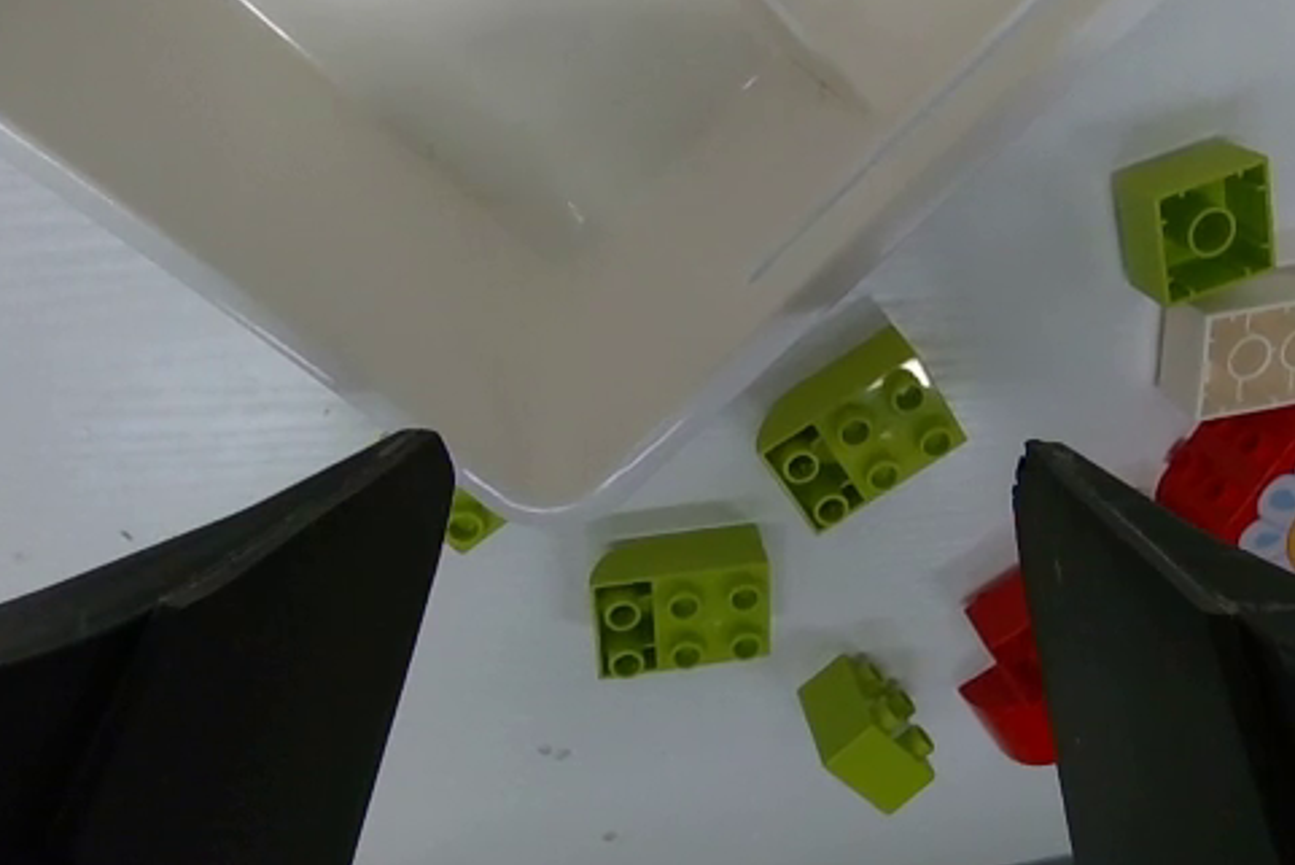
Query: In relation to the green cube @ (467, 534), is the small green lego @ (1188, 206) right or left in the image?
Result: right
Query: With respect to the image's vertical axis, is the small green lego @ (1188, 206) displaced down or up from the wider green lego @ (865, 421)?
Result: up
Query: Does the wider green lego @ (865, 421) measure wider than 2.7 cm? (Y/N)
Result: Y.
